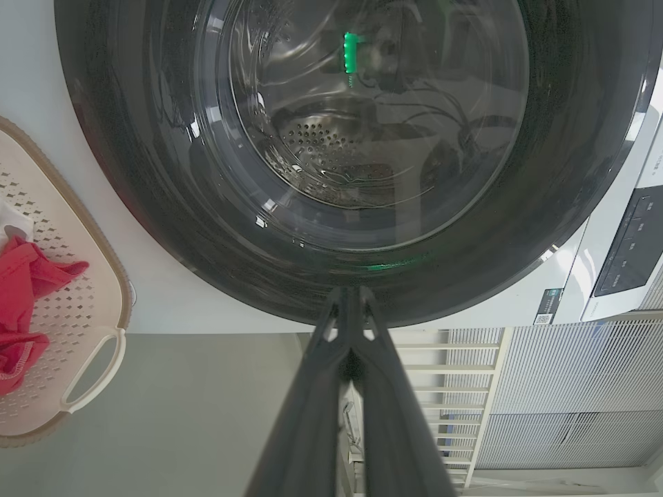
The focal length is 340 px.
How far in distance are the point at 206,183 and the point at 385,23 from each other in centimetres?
23.3

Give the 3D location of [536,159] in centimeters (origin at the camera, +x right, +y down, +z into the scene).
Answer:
(19.2, -8.3, 30.2)

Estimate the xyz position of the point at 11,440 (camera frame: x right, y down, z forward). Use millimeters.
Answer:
(-305, 184, 321)

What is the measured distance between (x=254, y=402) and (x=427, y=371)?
876mm

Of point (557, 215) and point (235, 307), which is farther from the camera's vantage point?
point (235, 307)

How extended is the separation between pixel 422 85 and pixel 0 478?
2.238 ft

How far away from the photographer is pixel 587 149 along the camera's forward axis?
0.277 m

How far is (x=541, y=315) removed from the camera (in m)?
0.436

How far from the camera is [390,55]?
0.312 m

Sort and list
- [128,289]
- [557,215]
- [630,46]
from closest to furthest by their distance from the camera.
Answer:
[630,46], [557,215], [128,289]

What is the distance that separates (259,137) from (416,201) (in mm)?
187

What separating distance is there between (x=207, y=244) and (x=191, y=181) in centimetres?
7.1

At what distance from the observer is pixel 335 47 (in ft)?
1.034

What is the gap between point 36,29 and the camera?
0.991 ft

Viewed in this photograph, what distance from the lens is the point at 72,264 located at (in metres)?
0.424

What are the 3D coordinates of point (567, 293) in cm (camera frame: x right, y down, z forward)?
(30.0, 5.7, 41.2)

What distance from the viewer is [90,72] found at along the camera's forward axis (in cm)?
28.9

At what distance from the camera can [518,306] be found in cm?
43.2

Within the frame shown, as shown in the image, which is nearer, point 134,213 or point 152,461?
point 134,213

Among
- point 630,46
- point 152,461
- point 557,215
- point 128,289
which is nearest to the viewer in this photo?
point 630,46

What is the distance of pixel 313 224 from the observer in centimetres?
40.3

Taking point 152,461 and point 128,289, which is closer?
point 128,289

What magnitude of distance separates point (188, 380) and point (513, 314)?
74.7 centimetres
